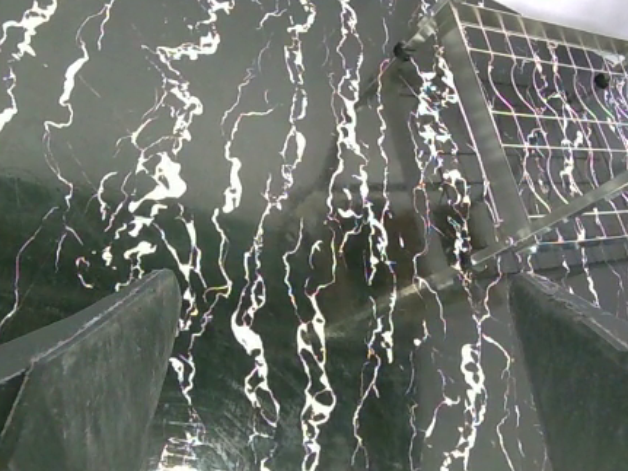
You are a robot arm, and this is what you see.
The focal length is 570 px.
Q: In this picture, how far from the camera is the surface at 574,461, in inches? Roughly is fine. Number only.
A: 4
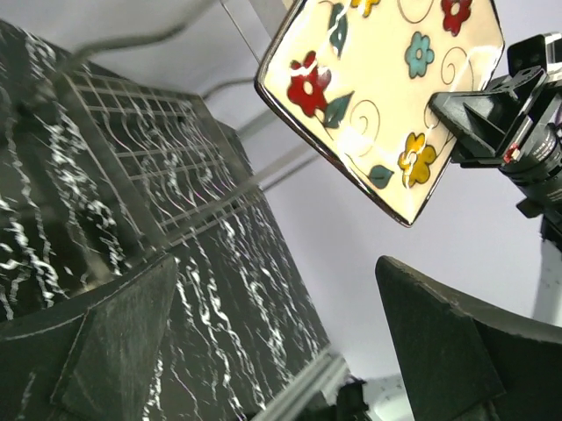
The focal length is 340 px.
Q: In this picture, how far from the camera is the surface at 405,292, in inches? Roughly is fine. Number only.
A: 4
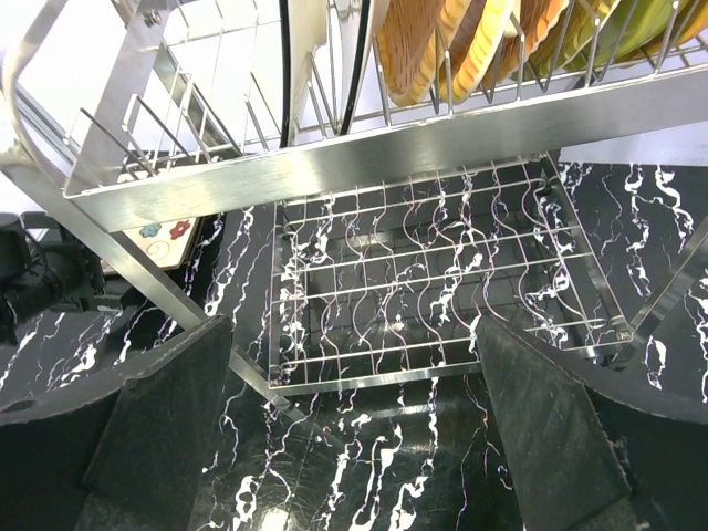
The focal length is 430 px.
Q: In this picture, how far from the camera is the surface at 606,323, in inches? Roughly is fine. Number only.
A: 19
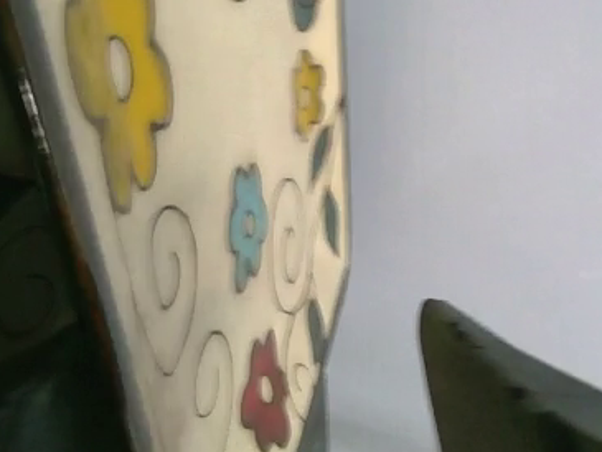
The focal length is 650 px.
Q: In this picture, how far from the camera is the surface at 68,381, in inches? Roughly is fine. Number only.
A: 4
